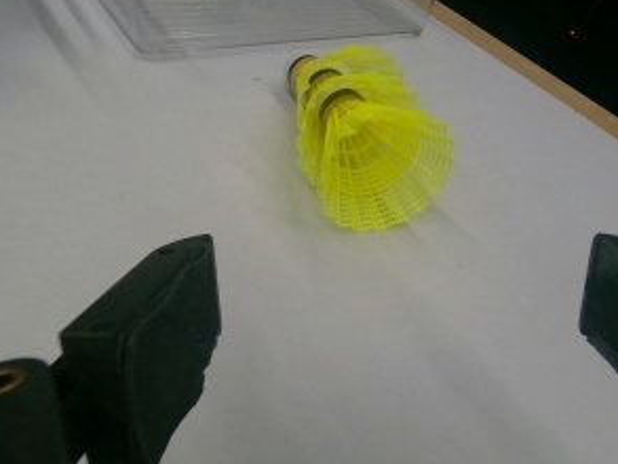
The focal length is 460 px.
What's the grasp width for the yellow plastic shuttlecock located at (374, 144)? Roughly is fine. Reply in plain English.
The span of the yellow plastic shuttlecock located at (374, 144) from edge to edge is 74 mm.

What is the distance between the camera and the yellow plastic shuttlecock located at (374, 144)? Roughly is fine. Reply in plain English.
In camera coordinates, the yellow plastic shuttlecock located at (374, 144) has a depth of 228 mm.

